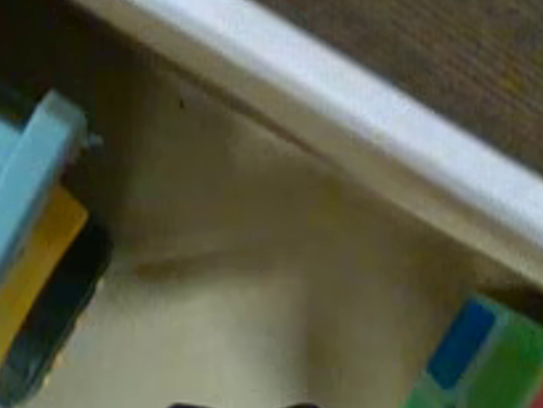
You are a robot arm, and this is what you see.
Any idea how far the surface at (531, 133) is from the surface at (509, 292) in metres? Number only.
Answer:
0.029
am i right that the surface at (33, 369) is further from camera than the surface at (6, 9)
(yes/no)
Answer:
No
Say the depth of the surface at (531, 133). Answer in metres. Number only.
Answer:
0.160
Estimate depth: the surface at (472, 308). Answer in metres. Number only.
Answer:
0.148
